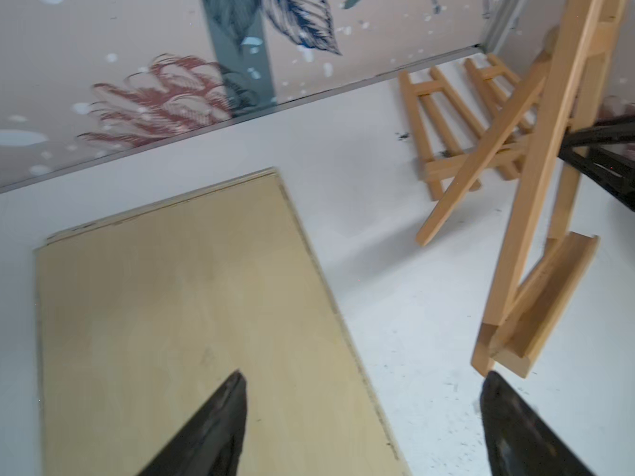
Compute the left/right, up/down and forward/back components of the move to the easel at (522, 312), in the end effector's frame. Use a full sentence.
Using the gripper's own axes, the move from the fingertips to the easel at (522, 312) is 12.6 cm right, 9.5 cm down and 12.4 cm forward.
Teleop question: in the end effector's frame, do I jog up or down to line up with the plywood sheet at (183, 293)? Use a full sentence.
In gripper coordinates, pointing straight at the plywood sheet at (183, 293) requires the gripper to move down.
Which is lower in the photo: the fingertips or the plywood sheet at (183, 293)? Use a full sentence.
The fingertips are lower in the photo.
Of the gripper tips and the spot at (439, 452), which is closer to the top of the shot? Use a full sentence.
The gripper tips are nearer the top of the shot than the spot at (439, 452).
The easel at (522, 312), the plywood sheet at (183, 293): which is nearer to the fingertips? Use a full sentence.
Comparing distances from the fingertips to the easel at (522, 312) and to the plywood sheet, the shorter one belongs to the easel.
